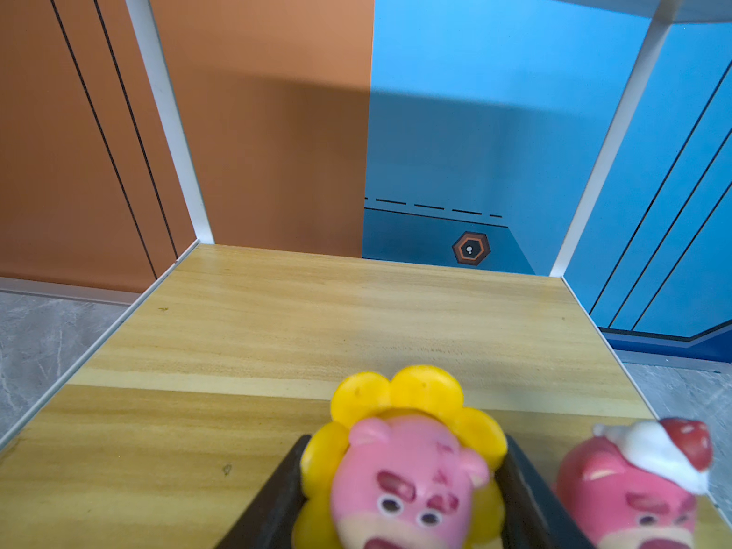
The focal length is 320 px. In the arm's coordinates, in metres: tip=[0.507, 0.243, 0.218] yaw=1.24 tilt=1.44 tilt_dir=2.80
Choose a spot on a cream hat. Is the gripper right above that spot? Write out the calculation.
Cream hat: pixel (652, 446)
Going straight down, the gripper lands at: (402, 450)
Gap right in the picture ≈ 0.068 m
Gap up in the picture ≈ -0.004 m
Picture right, in the arm's axes = (cos(yaw), sin(yaw)) = (cos(1.24), sin(1.24)) = (0.325, 0.946)
Picture up, in the arm's axes = (-sin(yaw), cos(yaw)) = (-0.946, 0.325)
Move = gap right * picture right + gap up * picture up = 0.068 * (0.325, 0.946) + (-0.004) * (-0.946, 0.325) = (0.026, 0.063) m
Goal = tip + move = (0.507, 0.243) + (0.026, 0.063) = (0.533, 0.306) m
Distance to move = sqrt(0.026^2 + 0.063^2) = 0.068 m
Lined up (within 0.02 m)? 0.068 >= 0.02, so no
